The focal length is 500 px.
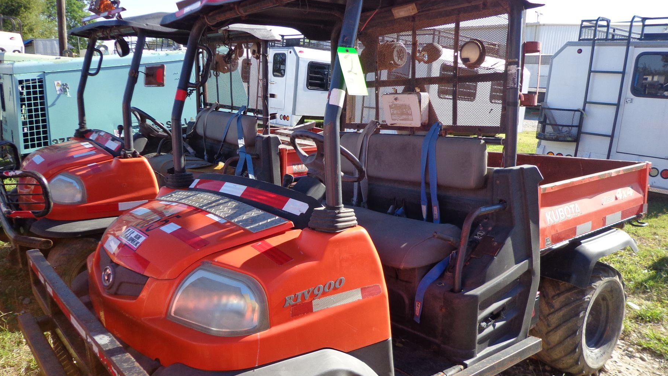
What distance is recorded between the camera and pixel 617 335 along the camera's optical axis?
369cm

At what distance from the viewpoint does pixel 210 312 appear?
6.14 ft

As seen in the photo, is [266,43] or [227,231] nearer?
[227,231]

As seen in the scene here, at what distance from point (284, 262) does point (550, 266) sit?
208 centimetres

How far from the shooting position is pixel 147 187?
446 centimetres

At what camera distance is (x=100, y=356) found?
5.91 ft

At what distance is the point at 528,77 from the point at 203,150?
551 inches

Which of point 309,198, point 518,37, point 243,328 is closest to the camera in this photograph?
point 243,328

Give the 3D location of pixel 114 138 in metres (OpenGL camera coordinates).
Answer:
(-2.12, 0.48, -4.81)

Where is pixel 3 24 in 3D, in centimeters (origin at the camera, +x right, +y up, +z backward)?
(-2097, 1037, -3163)

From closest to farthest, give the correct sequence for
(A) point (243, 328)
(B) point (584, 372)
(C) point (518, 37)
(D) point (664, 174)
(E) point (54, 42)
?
(A) point (243, 328) → (C) point (518, 37) → (B) point (584, 372) → (D) point (664, 174) → (E) point (54, 42)

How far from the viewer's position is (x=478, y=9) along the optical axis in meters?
3.01

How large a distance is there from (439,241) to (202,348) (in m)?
1.50

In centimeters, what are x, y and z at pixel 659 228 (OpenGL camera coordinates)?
(443, -55, -689)

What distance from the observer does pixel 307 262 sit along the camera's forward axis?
6.49 ft

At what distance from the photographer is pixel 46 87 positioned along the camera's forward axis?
8.09 metres

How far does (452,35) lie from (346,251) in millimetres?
1835

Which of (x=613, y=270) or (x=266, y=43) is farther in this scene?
(x=266, y=43)

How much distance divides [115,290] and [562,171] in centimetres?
387

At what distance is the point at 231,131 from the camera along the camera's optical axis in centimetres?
567

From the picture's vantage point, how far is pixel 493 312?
109 inches

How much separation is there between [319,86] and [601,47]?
7726mm

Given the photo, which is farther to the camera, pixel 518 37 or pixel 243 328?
pixel 518 37
